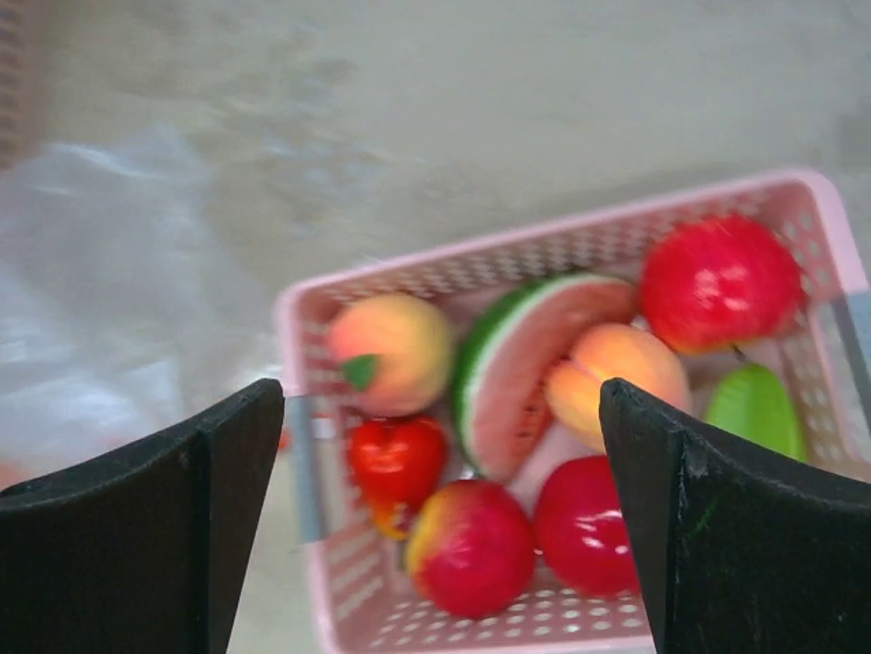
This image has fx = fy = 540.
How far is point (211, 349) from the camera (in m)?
0.41
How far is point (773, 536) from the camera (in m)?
0.07
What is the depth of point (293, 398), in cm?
29.8
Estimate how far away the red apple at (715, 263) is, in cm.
28.1
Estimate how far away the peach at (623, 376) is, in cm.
28.4
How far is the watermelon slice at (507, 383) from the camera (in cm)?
31.4
